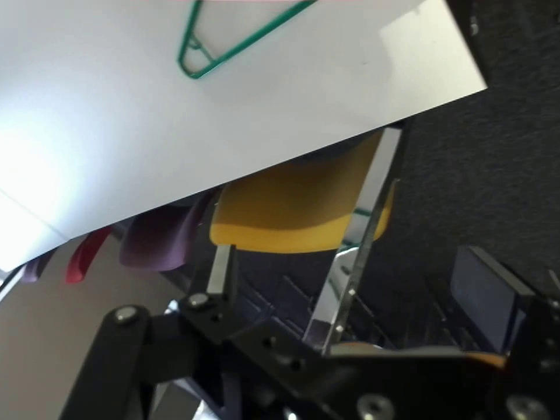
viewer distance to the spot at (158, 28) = 0.57 metres
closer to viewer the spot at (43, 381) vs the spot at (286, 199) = the spot at (286, 199)
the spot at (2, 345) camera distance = 2.60 metres
